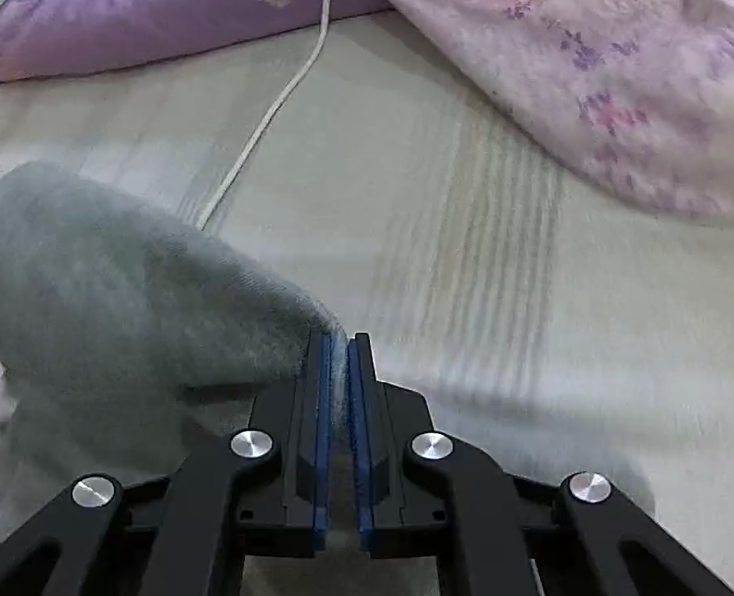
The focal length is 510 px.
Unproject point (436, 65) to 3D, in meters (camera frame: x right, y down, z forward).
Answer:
(0.059, -0.188, 0.383)

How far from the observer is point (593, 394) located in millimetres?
257

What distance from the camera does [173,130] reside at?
0.46 meters

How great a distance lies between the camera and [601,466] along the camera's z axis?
0.24 meters

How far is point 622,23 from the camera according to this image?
0.28 meters

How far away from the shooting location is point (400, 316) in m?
0.31

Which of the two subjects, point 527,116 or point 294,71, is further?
point 294,71

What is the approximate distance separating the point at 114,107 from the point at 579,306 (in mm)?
536

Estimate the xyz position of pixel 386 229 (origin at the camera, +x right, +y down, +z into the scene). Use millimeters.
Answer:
(13, -45, 338)

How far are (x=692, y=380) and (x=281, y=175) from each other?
12.76 inches

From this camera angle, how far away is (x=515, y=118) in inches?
13.10

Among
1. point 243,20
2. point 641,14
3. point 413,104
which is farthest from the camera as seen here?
point 243,20

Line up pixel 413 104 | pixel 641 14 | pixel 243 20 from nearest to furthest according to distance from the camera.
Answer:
pixel 641 14 → pixel 413 104 → pixel 243 20

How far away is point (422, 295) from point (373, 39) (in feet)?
0.83

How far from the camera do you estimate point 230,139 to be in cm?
42.4

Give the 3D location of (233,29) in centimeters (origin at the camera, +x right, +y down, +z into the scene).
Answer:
(-13.8, -27.8, 46.4)

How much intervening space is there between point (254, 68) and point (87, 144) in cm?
22.7

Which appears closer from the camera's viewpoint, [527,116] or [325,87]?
[527,116]

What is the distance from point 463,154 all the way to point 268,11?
0.27m

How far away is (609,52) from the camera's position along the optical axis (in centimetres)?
28.6

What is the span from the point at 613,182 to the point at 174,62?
0.48m

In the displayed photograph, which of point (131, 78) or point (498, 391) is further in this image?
point (131, 78)

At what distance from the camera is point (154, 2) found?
475mm
